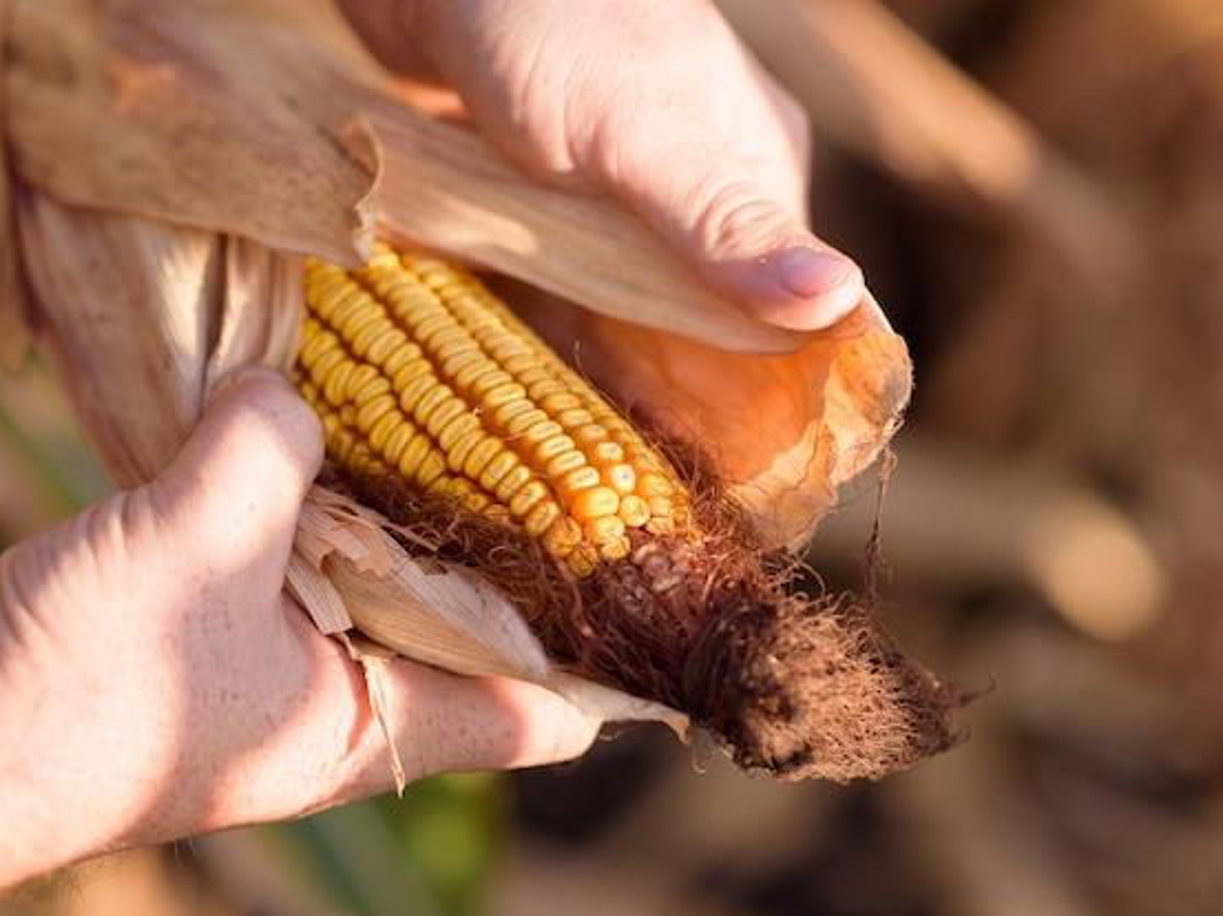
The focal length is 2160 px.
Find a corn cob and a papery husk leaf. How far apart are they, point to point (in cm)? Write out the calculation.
Corn cob: at (593, 525), depth ≈ 41.1 cm
Papery husk leaf: at (438, 611), depth ≈ 41.2 cm
Offset across the image ≈ 3.4 cm
Depth offset = 41.2 - 41.1 = 0.1 cm
Straight-line distance = sqrt(offset across the image^2 + depth offset^2) = sqrt(3.4^2 + 0.1^2) = 3.4 cm
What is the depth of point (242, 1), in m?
0.513
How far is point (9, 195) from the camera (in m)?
0.497
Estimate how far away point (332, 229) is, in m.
0.453
